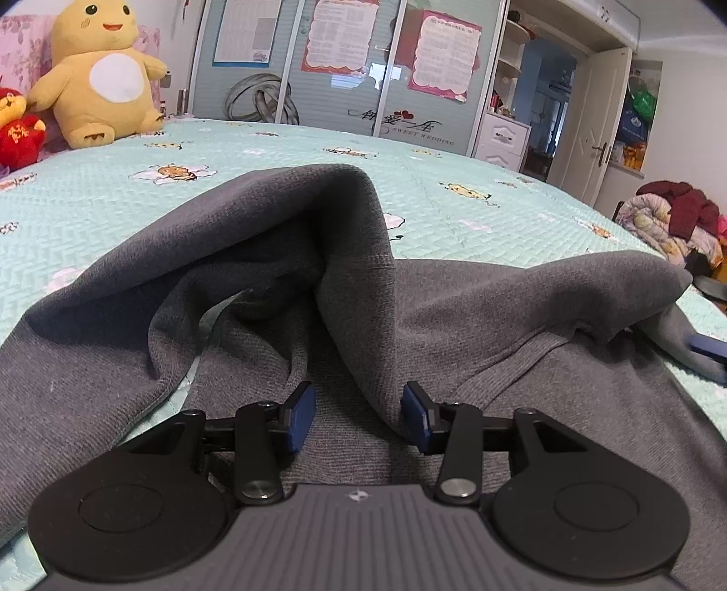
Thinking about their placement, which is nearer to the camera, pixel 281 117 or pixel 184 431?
pixel 184 431

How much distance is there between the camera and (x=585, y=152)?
2159mm

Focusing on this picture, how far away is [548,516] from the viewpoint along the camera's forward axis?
0.152 feet

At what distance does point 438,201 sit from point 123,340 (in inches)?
20.51

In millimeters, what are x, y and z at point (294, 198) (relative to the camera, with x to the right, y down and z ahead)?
(-24, -42, 123)

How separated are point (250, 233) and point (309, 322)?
0.182 ft

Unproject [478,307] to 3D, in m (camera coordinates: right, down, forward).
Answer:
(0.072, -0.001, 0.194)

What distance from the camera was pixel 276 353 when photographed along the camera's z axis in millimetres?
155

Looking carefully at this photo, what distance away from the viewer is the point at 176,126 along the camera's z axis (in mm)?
982

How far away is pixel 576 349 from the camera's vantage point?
0.691 ft

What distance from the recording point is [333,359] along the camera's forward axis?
0.522 feet

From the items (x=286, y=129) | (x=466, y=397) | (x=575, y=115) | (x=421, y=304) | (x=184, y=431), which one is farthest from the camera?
(x=575, y=115)

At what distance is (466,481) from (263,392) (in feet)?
0.33

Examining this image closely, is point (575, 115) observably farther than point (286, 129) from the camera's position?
Yes

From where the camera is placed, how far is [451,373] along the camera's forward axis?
0.17 meters

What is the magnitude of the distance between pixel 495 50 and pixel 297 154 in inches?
80.54

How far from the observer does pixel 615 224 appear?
3.297 ft

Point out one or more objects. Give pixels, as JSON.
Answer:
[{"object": "mint bedspread", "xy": [136, 227]}, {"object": "yellow plush toy", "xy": [102, 73]}]
